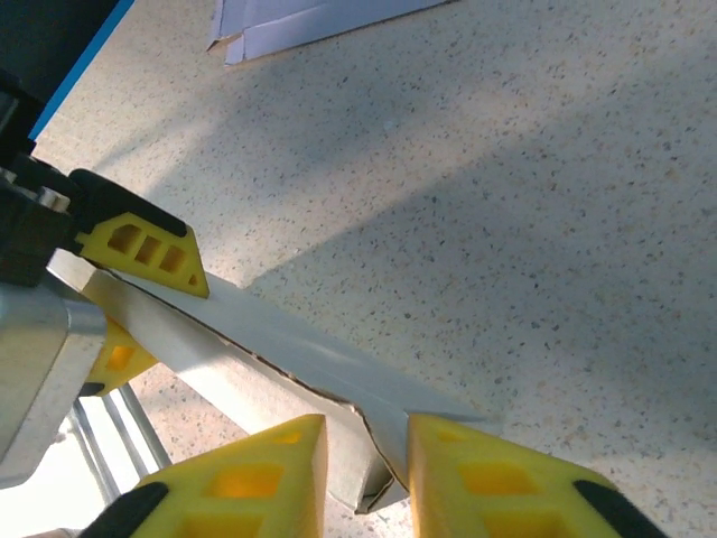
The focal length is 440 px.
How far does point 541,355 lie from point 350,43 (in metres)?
0.278

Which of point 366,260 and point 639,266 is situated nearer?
point 639,266

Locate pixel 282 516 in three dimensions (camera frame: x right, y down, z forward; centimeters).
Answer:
(-1.0, 3.1, 5.6)

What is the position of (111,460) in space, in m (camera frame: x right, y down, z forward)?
(-0.191, 0.143, 0.333)

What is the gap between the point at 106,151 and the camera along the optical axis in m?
0.472

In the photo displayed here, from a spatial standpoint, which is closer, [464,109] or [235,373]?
[235,373]

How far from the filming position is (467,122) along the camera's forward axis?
0.279 metres

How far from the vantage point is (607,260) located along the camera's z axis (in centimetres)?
22.0

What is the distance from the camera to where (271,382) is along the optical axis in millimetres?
125

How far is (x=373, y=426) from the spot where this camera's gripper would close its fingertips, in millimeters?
13

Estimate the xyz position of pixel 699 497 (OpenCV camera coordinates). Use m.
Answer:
(0.140, 0.092, 0.179)

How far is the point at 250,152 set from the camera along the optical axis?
1.196 ft

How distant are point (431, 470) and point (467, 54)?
0.972 ft

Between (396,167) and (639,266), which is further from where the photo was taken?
(396,167)

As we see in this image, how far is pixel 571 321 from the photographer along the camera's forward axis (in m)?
0.220

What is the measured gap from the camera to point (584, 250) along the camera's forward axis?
22.6 cm

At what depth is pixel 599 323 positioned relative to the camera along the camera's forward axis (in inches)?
8.41

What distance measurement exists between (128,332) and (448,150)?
21.0 centimetres

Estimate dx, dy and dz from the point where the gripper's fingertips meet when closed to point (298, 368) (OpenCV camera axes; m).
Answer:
(-0.020, -0.006, 0.038)

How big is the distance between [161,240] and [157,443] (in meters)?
0.220

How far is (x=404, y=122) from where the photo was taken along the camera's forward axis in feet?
0.991

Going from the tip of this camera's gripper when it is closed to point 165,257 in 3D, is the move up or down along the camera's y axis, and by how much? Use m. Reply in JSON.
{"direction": "up", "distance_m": 0.041}

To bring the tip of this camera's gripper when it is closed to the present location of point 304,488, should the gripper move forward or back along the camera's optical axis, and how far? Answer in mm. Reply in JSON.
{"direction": "back", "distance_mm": 31}

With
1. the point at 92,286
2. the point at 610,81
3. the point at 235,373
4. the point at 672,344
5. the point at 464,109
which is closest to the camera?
the point at 235,373

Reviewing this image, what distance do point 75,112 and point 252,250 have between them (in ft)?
1.257

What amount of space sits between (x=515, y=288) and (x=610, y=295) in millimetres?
45

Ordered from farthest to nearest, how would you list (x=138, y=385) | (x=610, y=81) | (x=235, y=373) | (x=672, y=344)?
1. (x=138, y=385)
2. (x=610, y=81)
3. (x=672, y=344)
4. (x=235, y=373)
